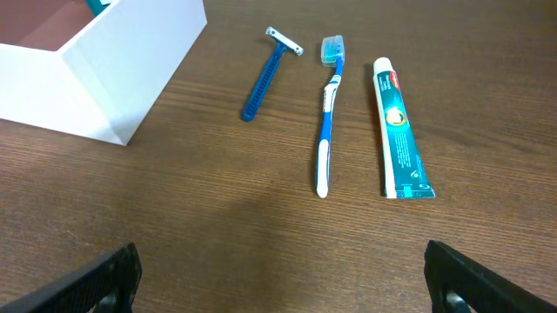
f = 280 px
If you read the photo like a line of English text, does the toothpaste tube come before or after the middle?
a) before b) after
b)

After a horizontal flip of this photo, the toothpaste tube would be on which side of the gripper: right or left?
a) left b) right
a)

